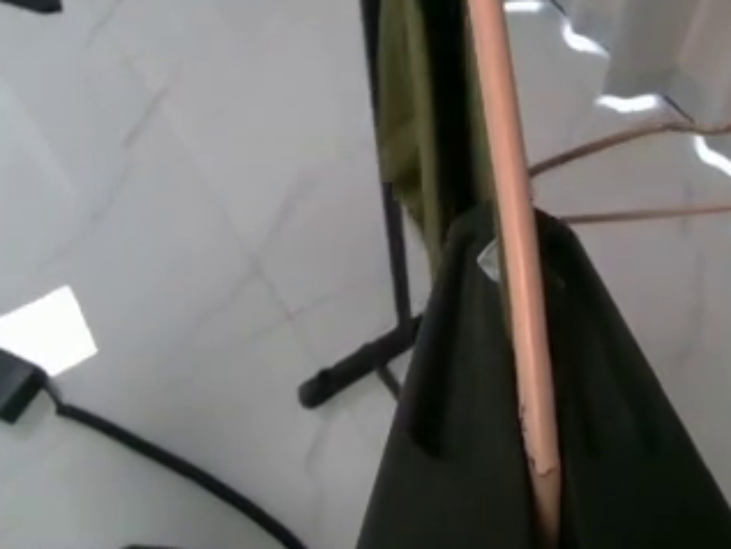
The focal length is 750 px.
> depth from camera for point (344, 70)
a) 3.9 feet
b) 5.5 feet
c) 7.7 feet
b
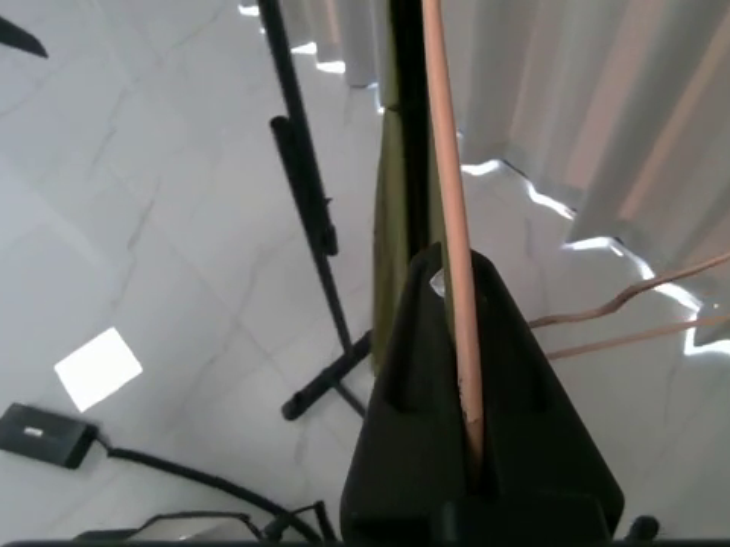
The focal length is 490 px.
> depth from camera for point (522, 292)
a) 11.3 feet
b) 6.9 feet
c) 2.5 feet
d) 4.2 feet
d
